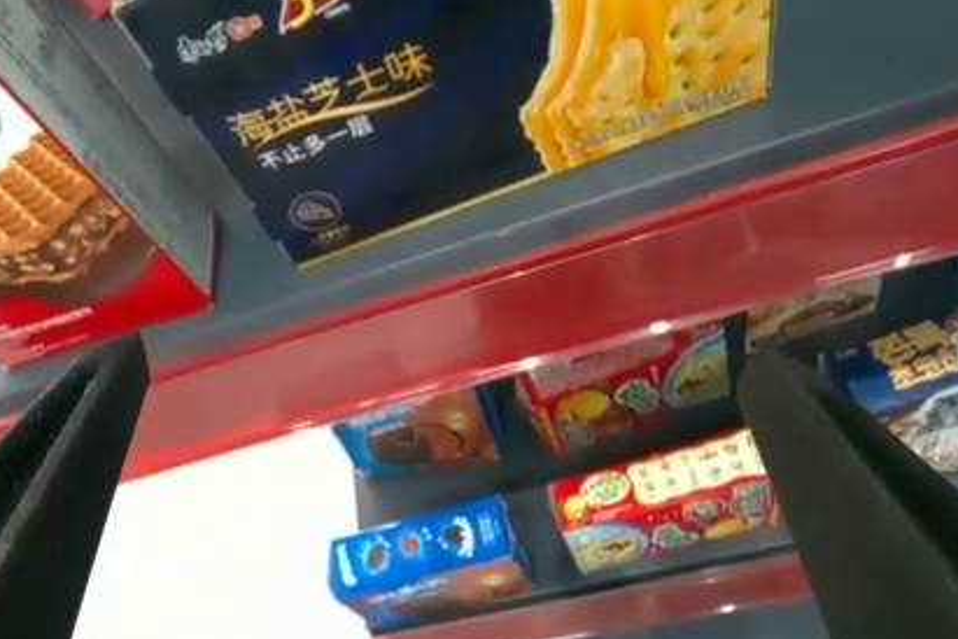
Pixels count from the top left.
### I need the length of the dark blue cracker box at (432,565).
Approximately 13.3 cm.

